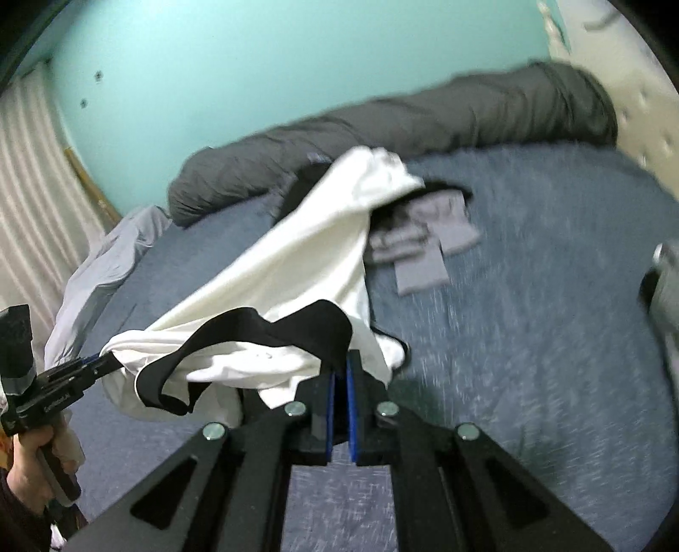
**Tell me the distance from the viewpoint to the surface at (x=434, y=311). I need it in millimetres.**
Roughly 331 mm.

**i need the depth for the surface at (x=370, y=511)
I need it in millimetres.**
Roughly 192 mm.

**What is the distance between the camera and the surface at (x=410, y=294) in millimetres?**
Roughly 365 mm.

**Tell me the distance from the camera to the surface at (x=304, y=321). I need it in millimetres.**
Roughly 141 mm.

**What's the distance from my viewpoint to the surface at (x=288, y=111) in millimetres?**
Roughly 880 mm.

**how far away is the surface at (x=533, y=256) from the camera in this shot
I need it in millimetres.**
Roughly 322 mm.

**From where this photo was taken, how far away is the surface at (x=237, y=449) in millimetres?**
Roughly 64 mm.

